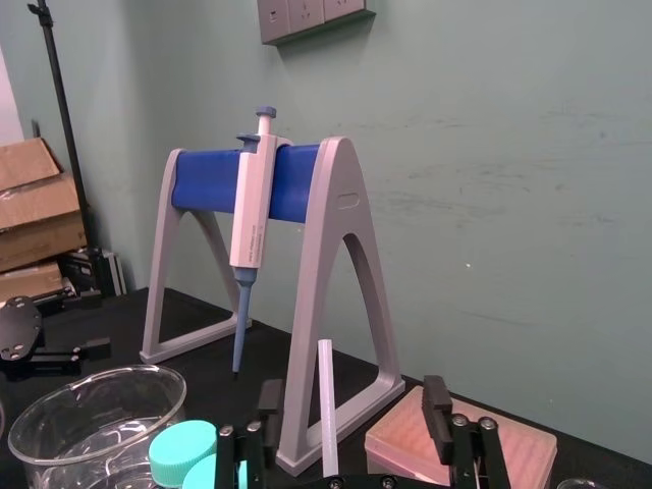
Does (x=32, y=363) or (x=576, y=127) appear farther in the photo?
(x=576, y=127)

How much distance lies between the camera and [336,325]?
89.8cm

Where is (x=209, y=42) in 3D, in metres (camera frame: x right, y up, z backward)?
(-0.297, 0.513, -0.979)

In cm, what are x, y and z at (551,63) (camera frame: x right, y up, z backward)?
(30.0, 25.4, -53.8)

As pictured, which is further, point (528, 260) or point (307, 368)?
point (528, 260)

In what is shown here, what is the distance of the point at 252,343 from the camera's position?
56.9cm

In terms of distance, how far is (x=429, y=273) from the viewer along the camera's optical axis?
73.0cm

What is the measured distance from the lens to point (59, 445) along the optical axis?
10.02 inches

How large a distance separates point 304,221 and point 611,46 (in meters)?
0.463

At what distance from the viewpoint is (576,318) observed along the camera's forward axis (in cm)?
58.9

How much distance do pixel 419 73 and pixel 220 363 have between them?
1.782 ft

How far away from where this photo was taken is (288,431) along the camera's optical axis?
1.094ft

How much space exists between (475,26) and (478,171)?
0.212 m

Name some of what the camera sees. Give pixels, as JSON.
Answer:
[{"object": "rod", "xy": [328, 409]}]

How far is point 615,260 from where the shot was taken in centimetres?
54.1

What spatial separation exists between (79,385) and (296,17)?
71.9 cm

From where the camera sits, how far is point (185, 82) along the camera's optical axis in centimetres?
107.9

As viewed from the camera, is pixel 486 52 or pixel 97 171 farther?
pixel 97 171
